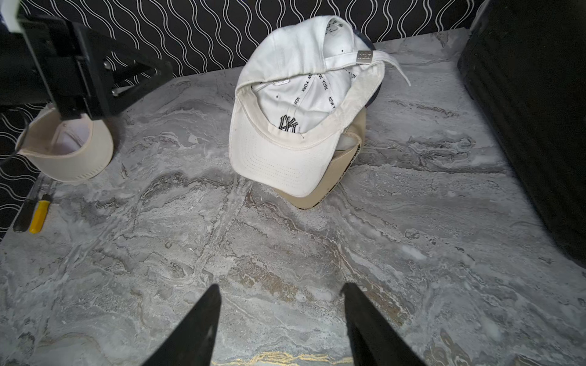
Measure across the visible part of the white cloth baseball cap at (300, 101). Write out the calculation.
True span ~ 19.1 cm
Opposite edges: (251, 56), (348, 145)
Span in the image = sqrt((348 - 251)**2 + (145 - 56)**2) = 132 px
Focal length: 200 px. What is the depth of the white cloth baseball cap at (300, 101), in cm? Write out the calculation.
Distance = focal length * true span / span in the image = 200 * 19.1 / 132 = 28.9 cm
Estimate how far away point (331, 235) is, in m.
0.35
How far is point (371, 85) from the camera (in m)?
0.30
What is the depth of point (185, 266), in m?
0.38
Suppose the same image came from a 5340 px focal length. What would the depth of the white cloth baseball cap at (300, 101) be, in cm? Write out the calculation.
Distance = focal length * true span / span in the image = 5340 * 19.1 / 132 = 772.7 cm
